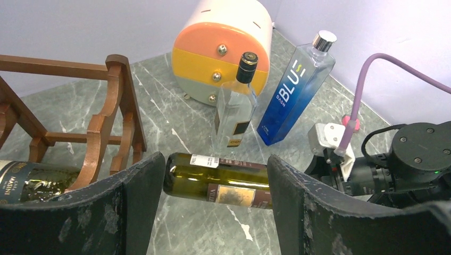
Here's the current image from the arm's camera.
With col = 1 - int(2 * x / width), which index would the wine rack at (113, 73) get, column 1 or column 0?
1: column 1
2: column 0
1
A box must be placed so both the black cap at (249, 58) and the wine bottle at (32, 180) are to its right in the image. Which one should it sit just beside, the black cap at (249, 58) or the wine bottle at (32, 180)?
1: the wine bottle
2: the black cap
1
With x increasing rightward, is the step dx from the image centre to the wine bottle at (32, 180) positive?
1: yes
2: no
2
